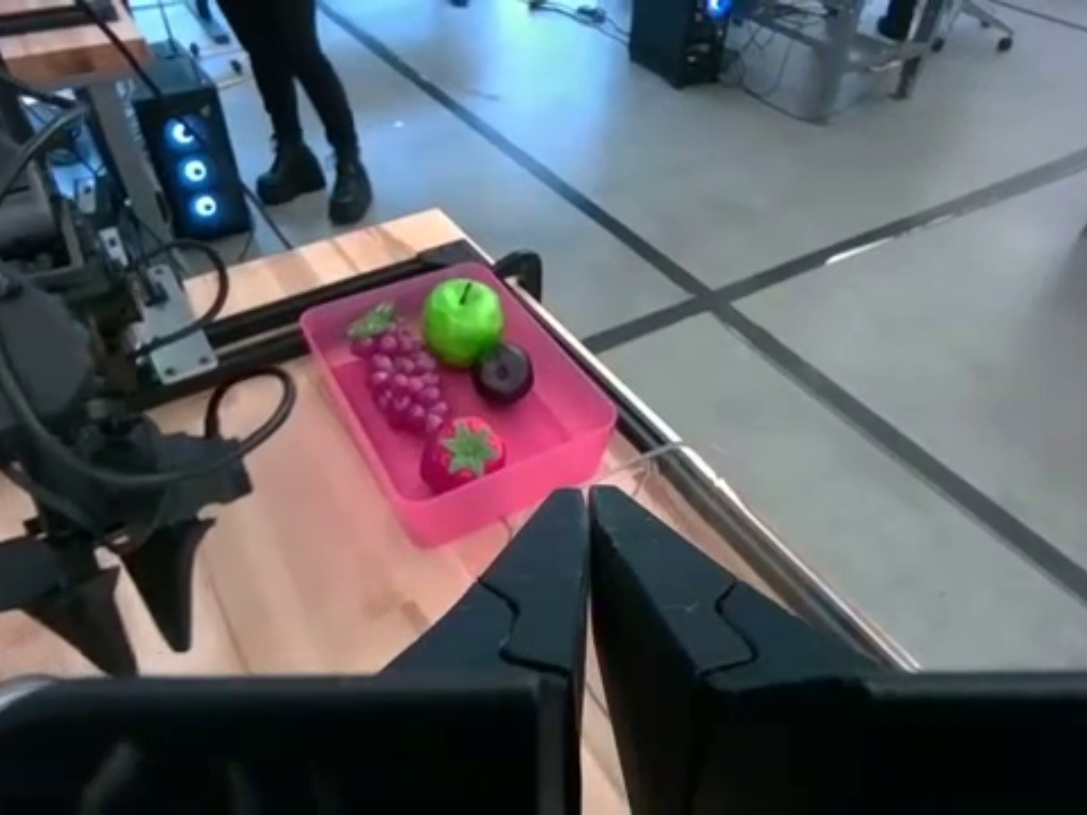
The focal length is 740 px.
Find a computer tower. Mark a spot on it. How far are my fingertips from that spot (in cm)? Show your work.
Where the fingertips would meet: pixel (602, 527), depth ≈ 10.9 cm
Computer tower: pixel (687, 57), depth ≈ 333.0 cm
Ahead = object depth − fingertip depth = 333.0 − 10.9 = 322.1 cm
Right of the fingertips ≈ 69.8 cm
Down from the fingertips ≈ -157.8 cm
Total distance = √(ahead² + right² + down²) = √(322.1² + 69.8² + (-157.8)²) = 365.4 cm
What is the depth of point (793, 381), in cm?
198.0
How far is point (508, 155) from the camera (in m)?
2.919
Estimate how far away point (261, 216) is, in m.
2.571
